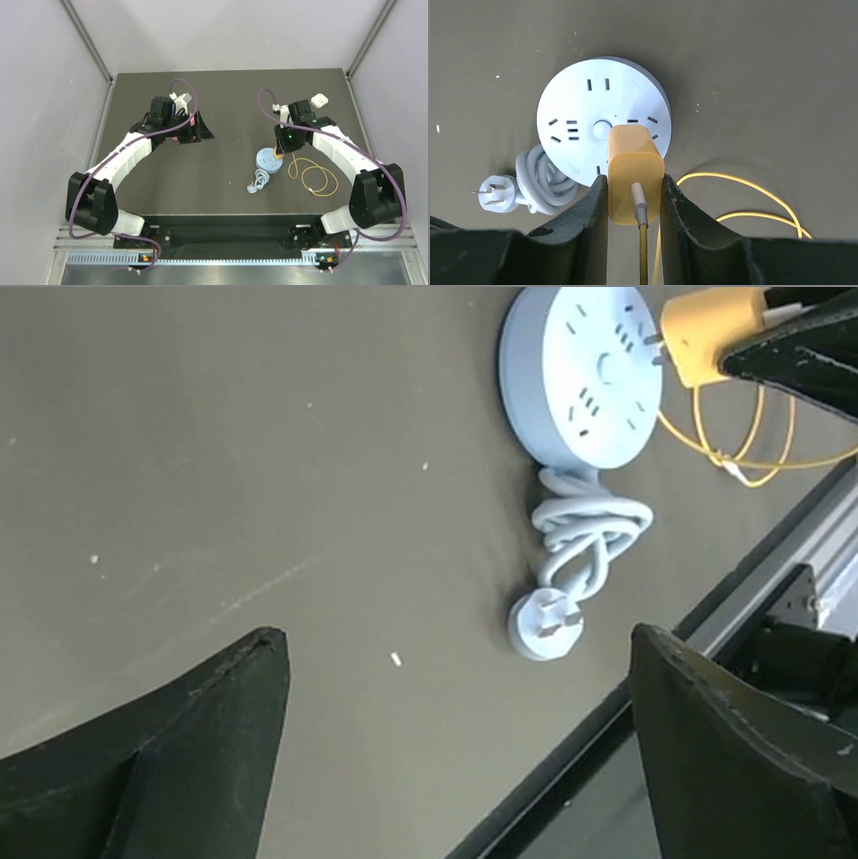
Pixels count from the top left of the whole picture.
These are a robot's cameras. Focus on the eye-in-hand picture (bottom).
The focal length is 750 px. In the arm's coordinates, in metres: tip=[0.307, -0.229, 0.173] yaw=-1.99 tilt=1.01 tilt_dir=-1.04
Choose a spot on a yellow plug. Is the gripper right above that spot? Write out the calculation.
Yellow plug: at (712, 323)
Going straight down, the gripper lands at: (163, 569)
Gap right in the picture ≈ 0.222 m
Gap up in the picture ≈ 0.101 m
Picture right, in the arm's axes = (cos(yaw), sin(yaw)) = (cos(-1.99), sin(-1.99)) = (-0.407, -0.913)
Picture up, in the arm's axes = (-sin(yaw), cos(yaw)) = (0.913, -0.407)
Move = gap right × picture right + gap up × picture up = 0.222 × (-0.407, -0.913) + 0.101 × (0.913, -0.407) = (0.002, -0.244) m
Goal = tip + move = (0.307, -0.229) + (0.002, -0.244) = (0.309, -0.473) m
Length of the move = √(0.002² + (-0.244)²) = 0.244 m
Lined up (within 0.02 m)? 0.244 ≥ 0.02, so no
